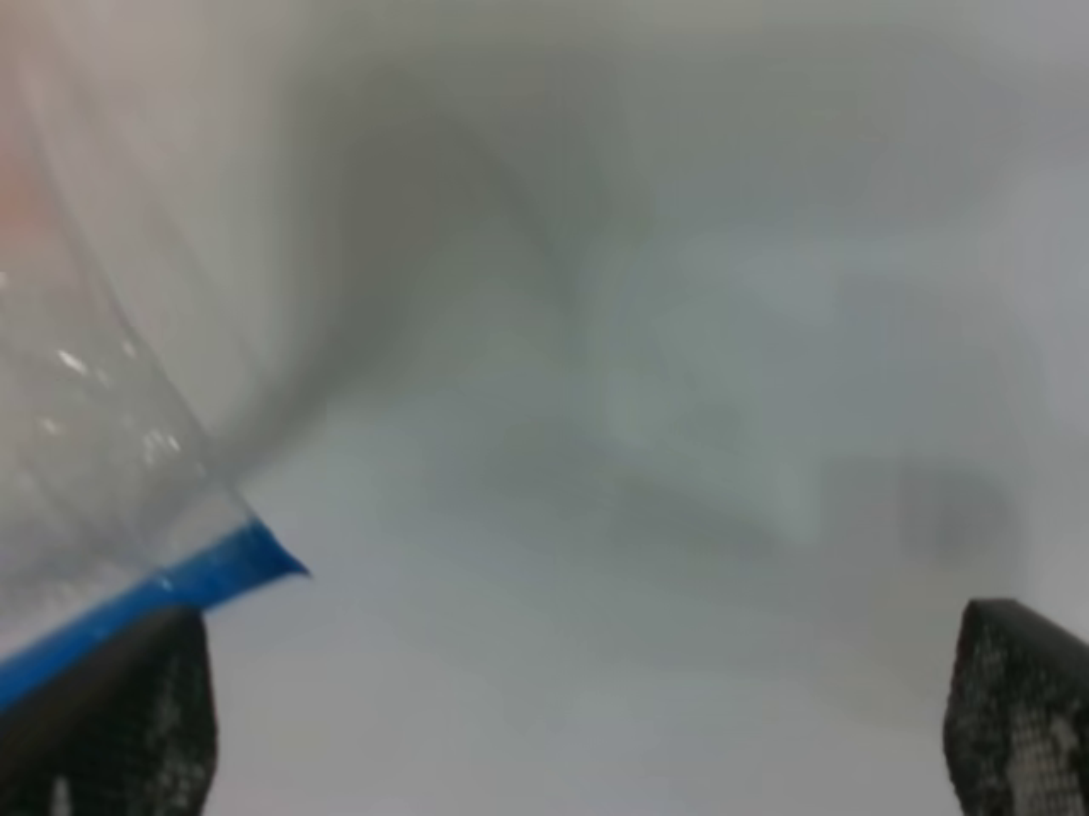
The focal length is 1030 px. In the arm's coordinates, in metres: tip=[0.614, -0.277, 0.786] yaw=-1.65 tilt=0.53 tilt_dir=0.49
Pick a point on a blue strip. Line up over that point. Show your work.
Blue strip: at (247, 560)
Going straight down, the gripper lands at: (628, 621)
Error right in the image ≈ -0.064 m
Error up in the image ≈ 0.007 m
Image right, in the arm's axes = (cos(yaw), sin(yaw)) = (cos(-1.65), sin(-1.65)) = (-0.079, -0.997)
Image up, in the arm's axes = (-sin(yaw), cos(yaw)) = (0.997, -0.079)
Move = error right × image right + error up × image up = -0.064 × (-0.079, -0.997) + 0.007 × (0.997, -0.079) = (0.012, 0.063) m
Goal = tip + move = (0.614, -0.277) + (0.012, 0.063) = (0.626, -0.214) m
Length of the move = √(0.012² + 0.063²) = 0.064 m
Lined up to begin with (within 0.02 m)? 0.064 ≥ 0.02, so no
